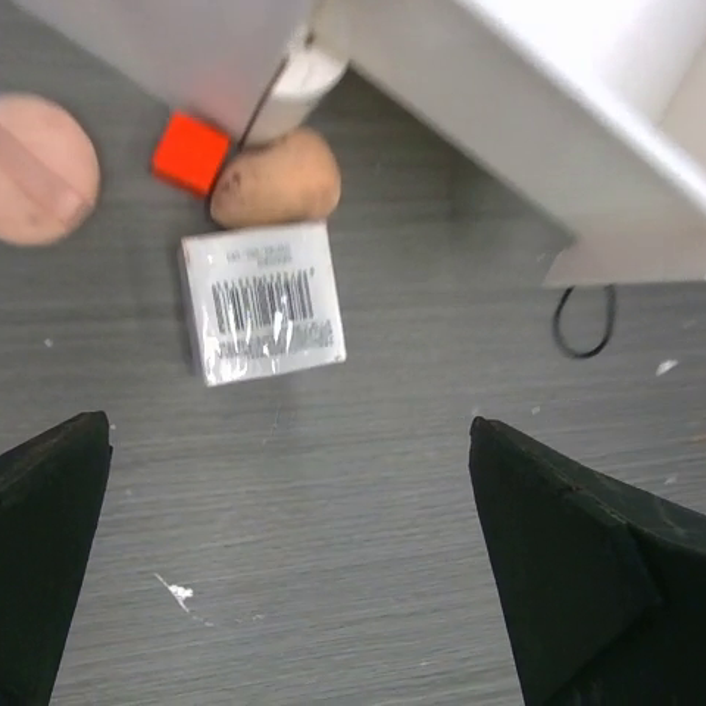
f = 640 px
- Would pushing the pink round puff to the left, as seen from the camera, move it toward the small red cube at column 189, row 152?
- no
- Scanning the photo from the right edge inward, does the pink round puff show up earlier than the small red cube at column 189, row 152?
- no
